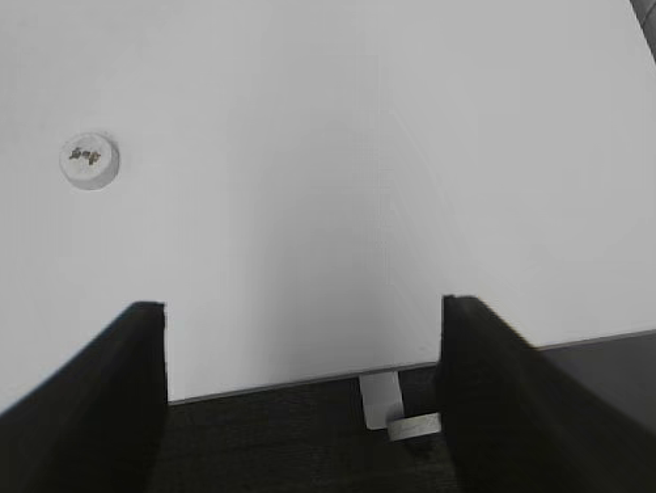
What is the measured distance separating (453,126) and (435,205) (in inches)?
2.01

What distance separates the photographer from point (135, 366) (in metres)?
0.098

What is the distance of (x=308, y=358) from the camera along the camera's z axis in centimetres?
32.9

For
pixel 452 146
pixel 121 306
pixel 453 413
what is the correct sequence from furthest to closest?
pixel 452 146, pixel 121 306, pixel 453 413

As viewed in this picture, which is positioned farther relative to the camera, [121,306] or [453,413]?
[121,306]

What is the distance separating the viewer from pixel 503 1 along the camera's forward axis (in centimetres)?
40.2

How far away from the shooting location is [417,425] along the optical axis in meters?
0.943

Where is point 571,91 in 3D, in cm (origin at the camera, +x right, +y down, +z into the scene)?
(14.5, -9.2, 38.3)

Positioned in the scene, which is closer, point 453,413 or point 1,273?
point 453,413

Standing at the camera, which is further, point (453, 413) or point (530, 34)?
point (530, 34)

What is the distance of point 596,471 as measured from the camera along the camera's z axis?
69mm

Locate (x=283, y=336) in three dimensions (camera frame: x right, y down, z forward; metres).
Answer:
(-0.023, 0.046, 0.332)

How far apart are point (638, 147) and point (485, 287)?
0.127 meters

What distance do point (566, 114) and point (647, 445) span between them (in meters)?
0.336

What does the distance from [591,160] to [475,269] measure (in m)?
0.096

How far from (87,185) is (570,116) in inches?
11.01

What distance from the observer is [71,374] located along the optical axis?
9.0 centimetres

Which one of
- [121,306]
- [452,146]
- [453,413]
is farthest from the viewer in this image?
[452,146]

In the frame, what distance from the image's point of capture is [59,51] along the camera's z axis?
0.380 meters

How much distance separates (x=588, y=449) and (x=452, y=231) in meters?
0.284

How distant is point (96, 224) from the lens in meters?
0.346

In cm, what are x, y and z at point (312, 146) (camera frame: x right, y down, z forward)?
(-0.9, -5.8, 36.6)

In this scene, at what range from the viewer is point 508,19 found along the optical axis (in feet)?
1.304
